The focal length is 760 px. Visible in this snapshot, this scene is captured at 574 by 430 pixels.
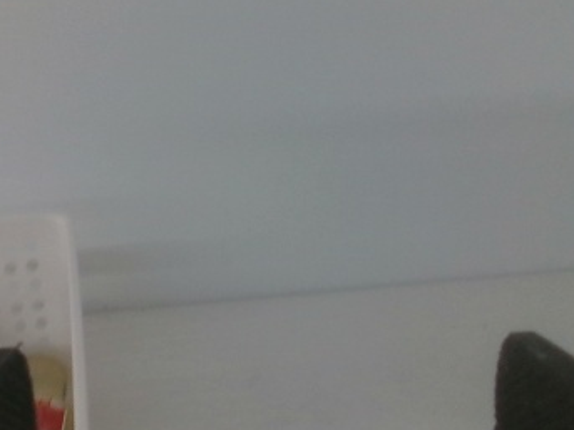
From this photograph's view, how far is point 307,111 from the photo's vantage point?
0.646 meters

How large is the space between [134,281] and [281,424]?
0.667ft

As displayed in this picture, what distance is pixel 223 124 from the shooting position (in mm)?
635

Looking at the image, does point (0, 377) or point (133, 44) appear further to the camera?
point (133, 44)

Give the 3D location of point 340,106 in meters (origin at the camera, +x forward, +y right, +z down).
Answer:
(0.650, 0.046, -0.093)

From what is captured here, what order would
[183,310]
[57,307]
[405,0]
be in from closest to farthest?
1. [57,307]
2. [405,0]
3. [183,310]

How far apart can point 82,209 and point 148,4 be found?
0.187 metres

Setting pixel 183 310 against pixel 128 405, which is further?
pixel 183 310

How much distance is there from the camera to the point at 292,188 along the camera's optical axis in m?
0.678

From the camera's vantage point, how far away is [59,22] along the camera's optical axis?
0.560 meters

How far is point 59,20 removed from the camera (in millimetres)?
560

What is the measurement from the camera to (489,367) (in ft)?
2.094

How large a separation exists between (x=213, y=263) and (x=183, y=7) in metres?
0.238

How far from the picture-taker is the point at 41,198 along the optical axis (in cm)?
62.8

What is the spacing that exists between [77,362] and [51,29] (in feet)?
0.936

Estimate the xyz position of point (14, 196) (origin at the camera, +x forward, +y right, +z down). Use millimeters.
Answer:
(621, -228, -15)

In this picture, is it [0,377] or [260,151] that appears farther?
[260,151]

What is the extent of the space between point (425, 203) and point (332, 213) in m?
0.088

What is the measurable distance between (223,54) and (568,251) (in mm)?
396

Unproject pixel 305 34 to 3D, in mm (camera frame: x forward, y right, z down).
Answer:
(613, 15, -146)

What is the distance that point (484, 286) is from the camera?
750mm

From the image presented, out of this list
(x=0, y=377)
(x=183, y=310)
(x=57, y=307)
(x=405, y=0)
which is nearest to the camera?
(x=0, y=377)

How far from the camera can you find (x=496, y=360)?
0.645 metres
